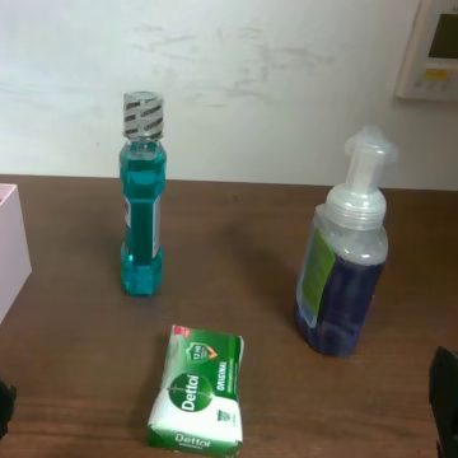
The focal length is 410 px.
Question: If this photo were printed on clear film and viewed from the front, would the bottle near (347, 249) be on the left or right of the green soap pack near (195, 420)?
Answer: Right.

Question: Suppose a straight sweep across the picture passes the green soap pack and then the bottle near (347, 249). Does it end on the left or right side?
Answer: Right.

